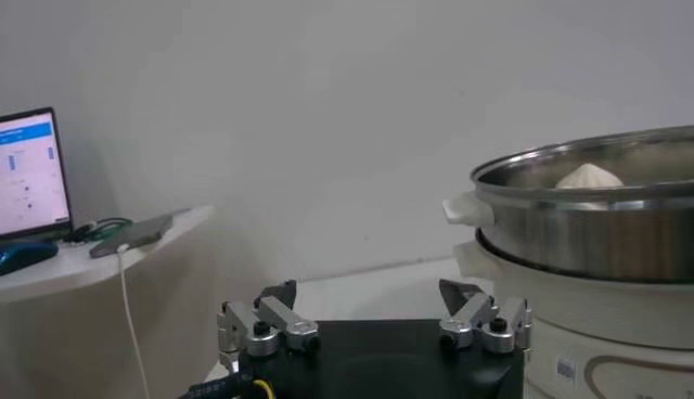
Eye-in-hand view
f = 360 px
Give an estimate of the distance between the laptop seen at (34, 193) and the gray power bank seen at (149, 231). 40.6 cm
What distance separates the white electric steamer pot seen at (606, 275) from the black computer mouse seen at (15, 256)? 65.4 cm
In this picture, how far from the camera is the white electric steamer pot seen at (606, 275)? 26.7 cm
